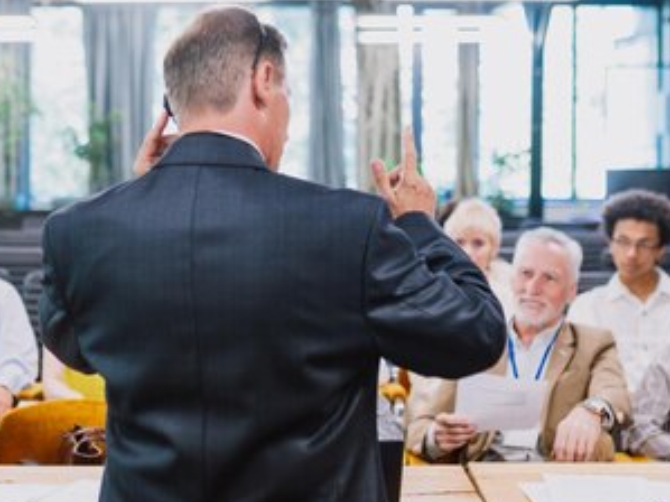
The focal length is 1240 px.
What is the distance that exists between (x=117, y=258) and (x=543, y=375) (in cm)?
234

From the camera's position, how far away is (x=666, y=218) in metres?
5.00

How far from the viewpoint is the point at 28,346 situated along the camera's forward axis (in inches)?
201

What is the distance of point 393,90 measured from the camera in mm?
17889

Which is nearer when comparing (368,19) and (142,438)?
(142,438)

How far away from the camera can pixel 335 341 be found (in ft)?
5.31

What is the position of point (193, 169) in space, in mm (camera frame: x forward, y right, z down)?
(1633, -188, -109)

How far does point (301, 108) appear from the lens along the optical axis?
18485 millimetres

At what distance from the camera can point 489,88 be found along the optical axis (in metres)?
18.2

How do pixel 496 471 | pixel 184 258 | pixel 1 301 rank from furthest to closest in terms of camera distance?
1. pixel 1 301
2. pixel 496 471
3. pixel 184 258

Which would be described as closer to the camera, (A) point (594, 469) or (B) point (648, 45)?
(A) point (594, 469)

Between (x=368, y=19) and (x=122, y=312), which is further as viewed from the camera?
(x=368, y=19)

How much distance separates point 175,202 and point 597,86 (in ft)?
55.2

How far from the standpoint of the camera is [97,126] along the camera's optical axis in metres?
16.4

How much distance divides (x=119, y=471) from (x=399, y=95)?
16.5m

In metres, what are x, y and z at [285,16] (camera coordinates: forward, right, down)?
(18.37, -0.74, -3.51)

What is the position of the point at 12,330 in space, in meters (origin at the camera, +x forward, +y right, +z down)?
(5.06, -1.33, 0.33)

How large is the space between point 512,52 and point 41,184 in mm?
7266

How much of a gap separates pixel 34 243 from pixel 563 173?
10398 mm

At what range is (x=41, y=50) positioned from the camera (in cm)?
1805

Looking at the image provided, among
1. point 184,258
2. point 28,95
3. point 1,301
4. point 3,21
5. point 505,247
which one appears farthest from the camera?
point 28,95

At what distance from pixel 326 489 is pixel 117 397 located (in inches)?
12.2

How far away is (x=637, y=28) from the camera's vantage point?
698 inches
